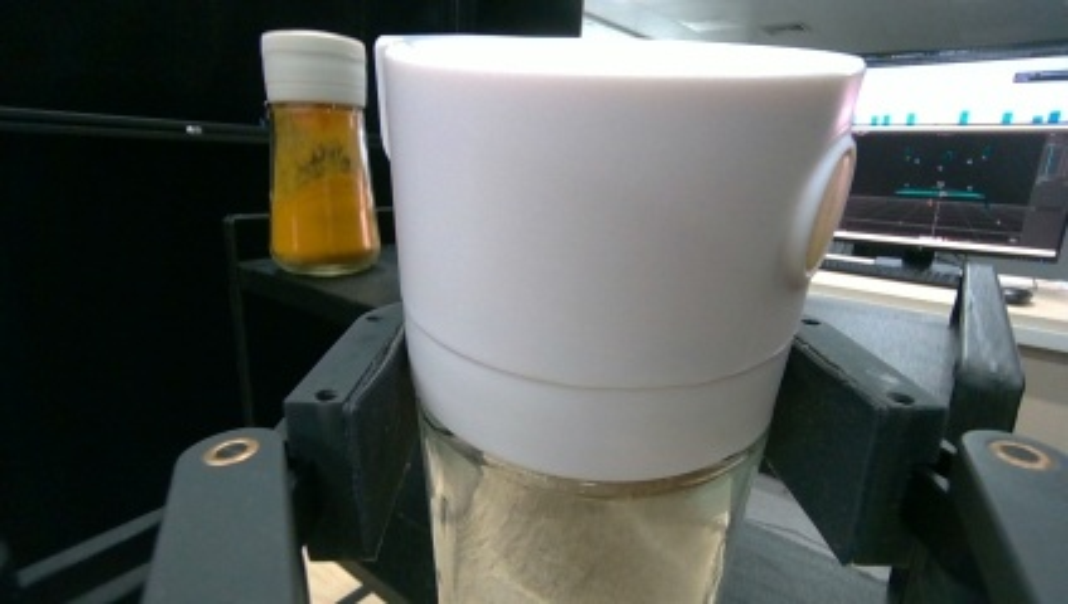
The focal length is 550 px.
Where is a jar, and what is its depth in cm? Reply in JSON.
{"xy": [605, 315], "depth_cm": 5.9}
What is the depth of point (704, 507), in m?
0.076
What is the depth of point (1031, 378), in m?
1.023
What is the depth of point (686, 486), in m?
0.073
